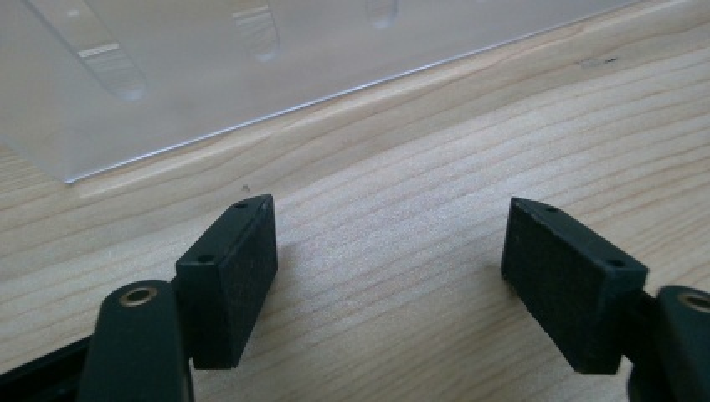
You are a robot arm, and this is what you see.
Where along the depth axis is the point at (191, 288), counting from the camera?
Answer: 7.1 cm.
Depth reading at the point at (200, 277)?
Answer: 7.0 cm.
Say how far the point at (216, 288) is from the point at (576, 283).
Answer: 7.9 cm.
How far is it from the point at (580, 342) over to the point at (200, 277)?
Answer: 8.4 cm.
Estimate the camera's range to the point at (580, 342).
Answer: 8.2 cm.
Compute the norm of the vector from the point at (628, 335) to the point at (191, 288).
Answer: 9.0 cm.
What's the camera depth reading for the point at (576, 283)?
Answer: 8.3 cm.
